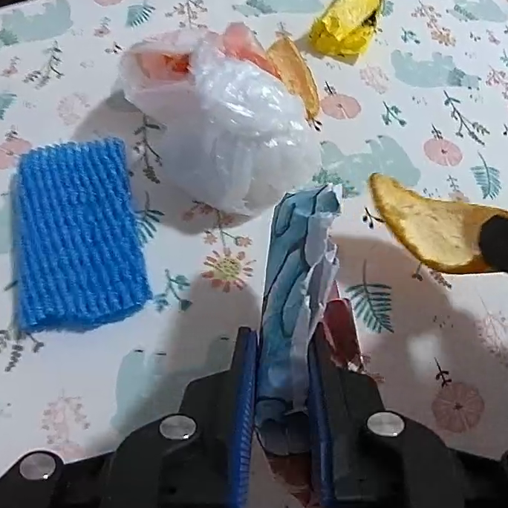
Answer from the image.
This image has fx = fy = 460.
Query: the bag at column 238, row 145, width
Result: I'd put it at 5.8 cm.
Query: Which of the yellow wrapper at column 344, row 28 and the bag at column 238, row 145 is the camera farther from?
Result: The yellow wrapper, by depth.
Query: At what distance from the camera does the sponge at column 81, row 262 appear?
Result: Around 17.0 cm.
